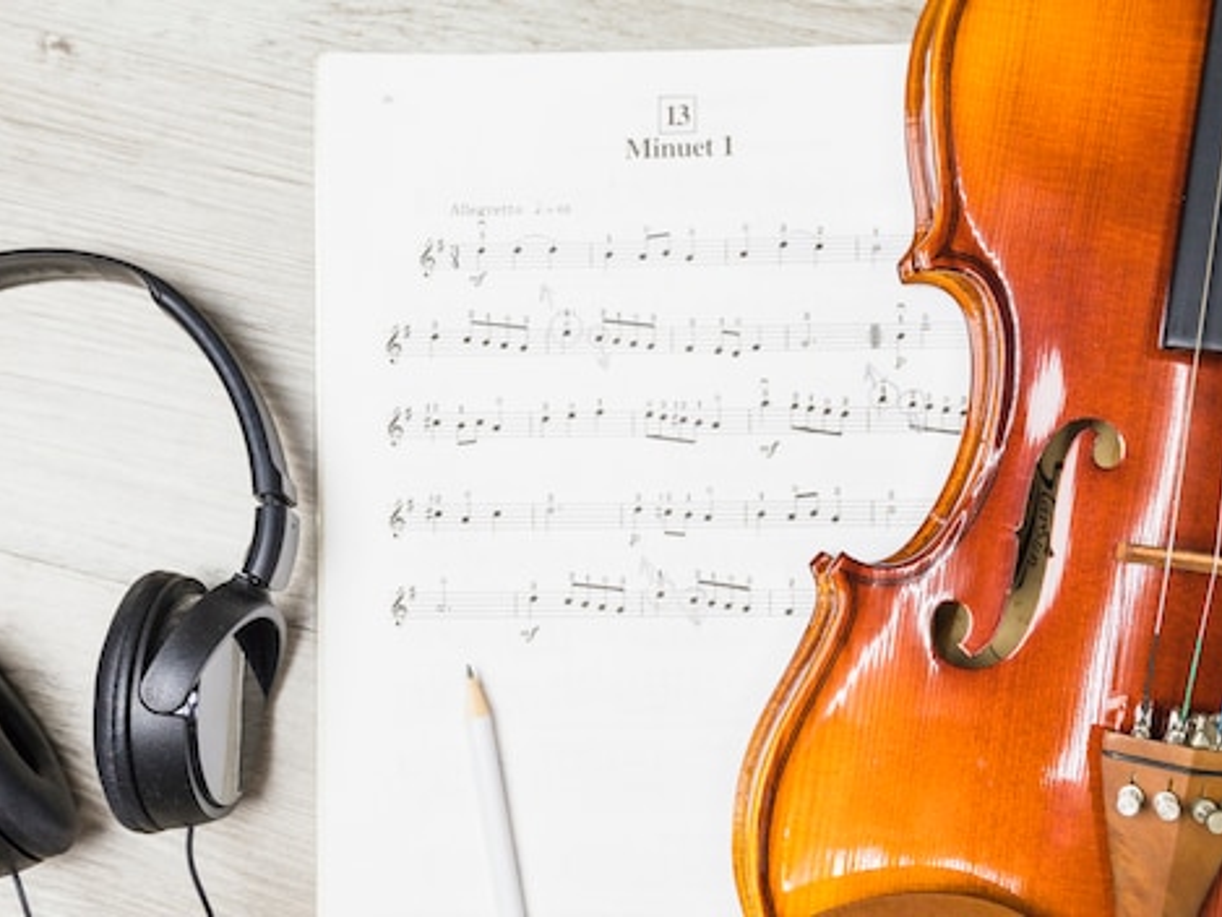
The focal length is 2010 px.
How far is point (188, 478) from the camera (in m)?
0.610
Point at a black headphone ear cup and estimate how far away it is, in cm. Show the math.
Pixel: (126, 691)
Edges: (118, 821), (149, 574)
Apparent size = √((149 - 118)² + (821 - 574)²) = 249 px
Physical size ≈ 6.8 cm
Depth = focal length × physical size / apparent size = 2010 × 6.8 / 249 = 54.9 cm
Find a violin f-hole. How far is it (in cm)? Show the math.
Pixel: (1027, 553)
Edges: (962, 668), (1100, 420)
Apparent size = √((1100 - 962)² + (668 - 420)²) = 284 px
Physical size ≈ 7.3 cm
Depth = focal length × physical size / apparent size = 2010 × 7.3 / 284 = 51.7 cm
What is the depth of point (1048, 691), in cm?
51.3
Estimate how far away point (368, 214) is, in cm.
60.5
